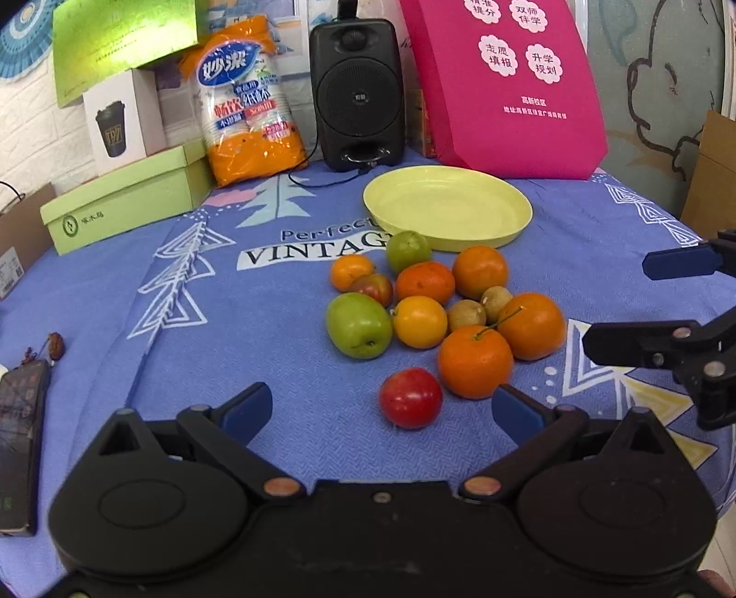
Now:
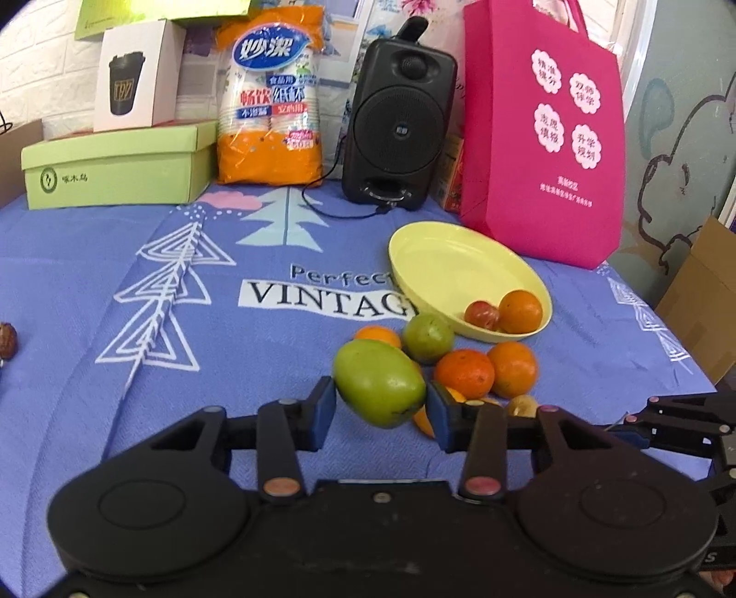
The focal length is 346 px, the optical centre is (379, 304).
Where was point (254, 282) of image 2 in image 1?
[250, 250]
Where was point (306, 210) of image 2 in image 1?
[295, 188]
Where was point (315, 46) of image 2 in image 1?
[268, 50]
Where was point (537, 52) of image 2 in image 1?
out of view
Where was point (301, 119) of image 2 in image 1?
[273, 114]
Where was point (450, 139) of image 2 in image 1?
[413, 93]
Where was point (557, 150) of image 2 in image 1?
[513, 73]
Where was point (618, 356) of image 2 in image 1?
[616, 249]
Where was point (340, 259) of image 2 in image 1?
[326, 218]
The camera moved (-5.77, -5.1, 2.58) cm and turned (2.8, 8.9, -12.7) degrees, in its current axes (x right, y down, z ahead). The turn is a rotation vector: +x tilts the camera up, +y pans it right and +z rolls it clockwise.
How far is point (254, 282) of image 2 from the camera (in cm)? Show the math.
Match in image 1: (250, 250)
Lens distortion: too large to triangulate
Estimated depth ≈ 27.6 cm
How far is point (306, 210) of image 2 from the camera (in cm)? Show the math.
Match in image 1: (295, 188)
Lens distortion: too large to triangulate
Estimated depth ≈ 40.1 cm
